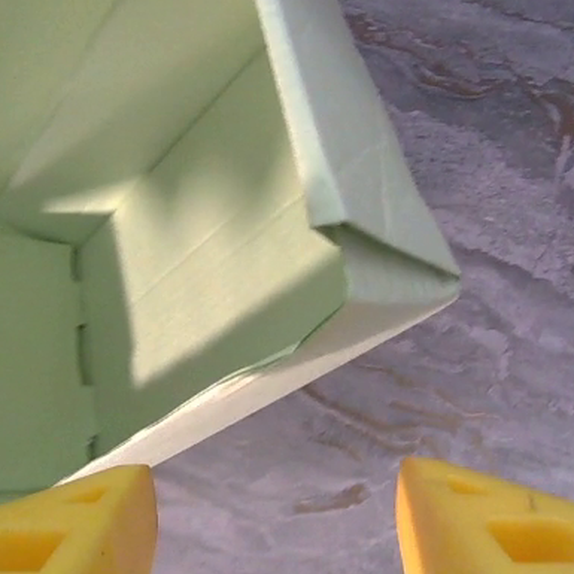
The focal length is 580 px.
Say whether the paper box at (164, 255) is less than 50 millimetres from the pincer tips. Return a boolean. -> false
